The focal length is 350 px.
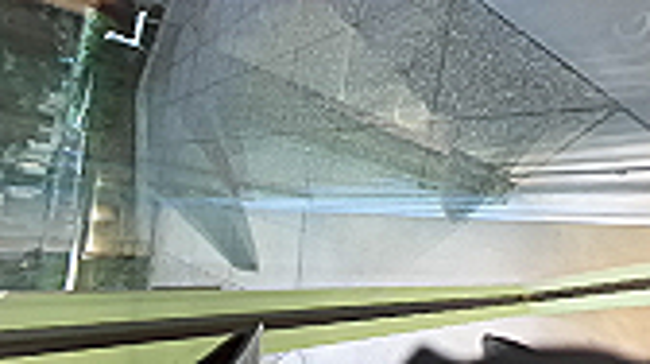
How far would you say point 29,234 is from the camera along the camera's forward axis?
0.759ft

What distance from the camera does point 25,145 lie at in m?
0.242

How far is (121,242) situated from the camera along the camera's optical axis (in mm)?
275

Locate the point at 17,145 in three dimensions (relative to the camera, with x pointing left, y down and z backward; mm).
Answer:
(208, -25, -237)

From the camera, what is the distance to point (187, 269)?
31.9 centimetres

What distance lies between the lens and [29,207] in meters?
0.238

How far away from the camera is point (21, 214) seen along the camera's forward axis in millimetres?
233

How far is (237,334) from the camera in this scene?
0.457 ft

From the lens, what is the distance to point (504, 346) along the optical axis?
0.112 m

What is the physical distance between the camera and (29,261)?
0.223m
